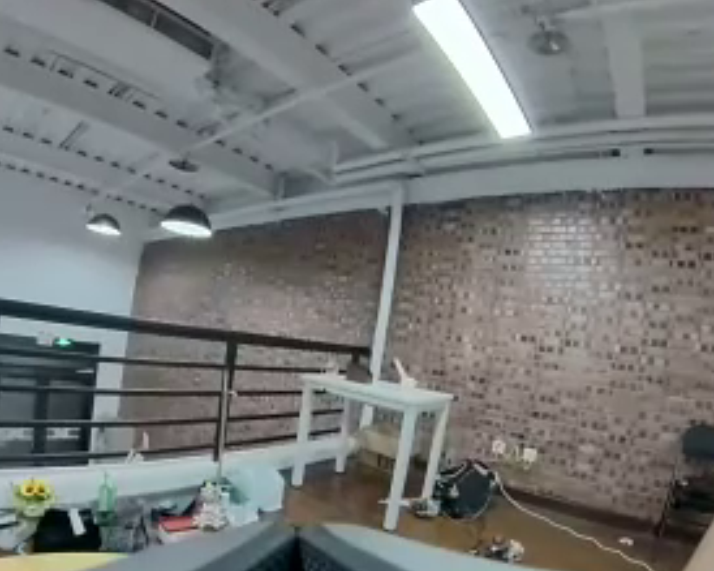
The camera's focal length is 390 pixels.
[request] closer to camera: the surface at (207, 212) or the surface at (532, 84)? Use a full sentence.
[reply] Of the surface at (207, 212) and the surface at (532, 84), nearest the camera position is the surface at (532, 84).
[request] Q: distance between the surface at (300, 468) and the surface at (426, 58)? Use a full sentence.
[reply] As the crow flies, the surface at (300, 468) to the surface at (426, 58) is 4.0m.
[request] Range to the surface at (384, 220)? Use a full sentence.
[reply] From where the picture was taken, the surface at (384, 220) is about 5.1m away.
